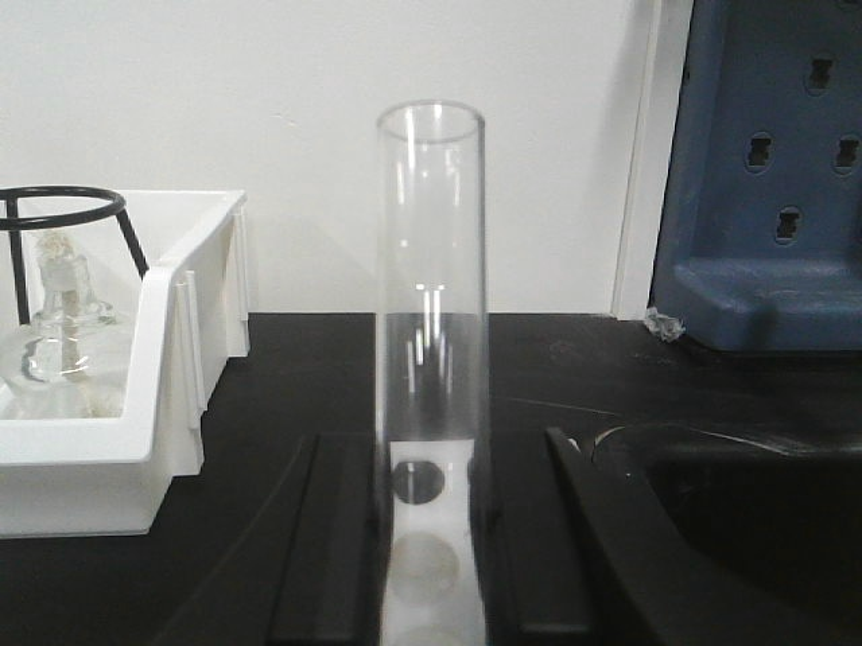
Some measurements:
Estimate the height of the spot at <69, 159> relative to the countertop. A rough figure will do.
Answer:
12 centimetres.
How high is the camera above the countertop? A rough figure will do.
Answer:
20 centimetres.
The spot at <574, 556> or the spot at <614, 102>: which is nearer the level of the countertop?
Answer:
The spot at <574, 556>.
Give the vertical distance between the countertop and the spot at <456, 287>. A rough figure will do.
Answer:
17 centimetres.
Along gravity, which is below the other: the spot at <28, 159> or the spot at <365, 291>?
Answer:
The spot at <365, 291>.
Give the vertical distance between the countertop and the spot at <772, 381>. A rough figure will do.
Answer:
0 centimetres.
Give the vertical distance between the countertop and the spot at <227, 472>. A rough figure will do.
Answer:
0 centimetres.
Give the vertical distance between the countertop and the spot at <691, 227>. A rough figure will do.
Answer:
8 centimetres.
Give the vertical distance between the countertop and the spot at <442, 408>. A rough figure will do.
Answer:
15 centimetres.
